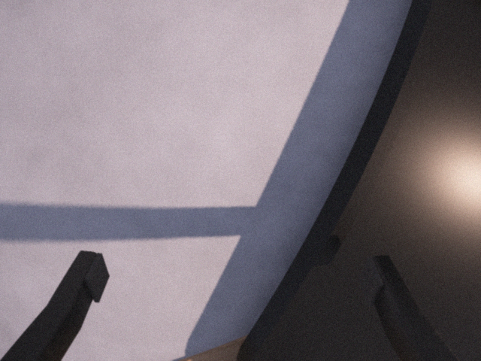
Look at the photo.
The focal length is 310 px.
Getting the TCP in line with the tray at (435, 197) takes 102 mm right and 10 mm up.
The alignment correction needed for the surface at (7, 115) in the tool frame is 110 mm left and 51 mm up.
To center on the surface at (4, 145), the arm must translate left.
